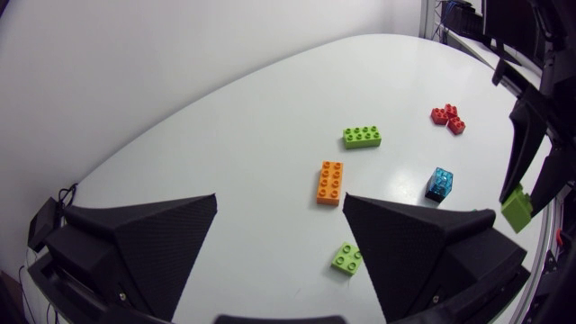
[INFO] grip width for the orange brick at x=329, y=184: 3 cm
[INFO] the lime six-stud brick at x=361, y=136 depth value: 32 cm
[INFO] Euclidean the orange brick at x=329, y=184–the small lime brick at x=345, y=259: 11 cm
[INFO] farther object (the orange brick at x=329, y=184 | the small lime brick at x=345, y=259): the orange brick
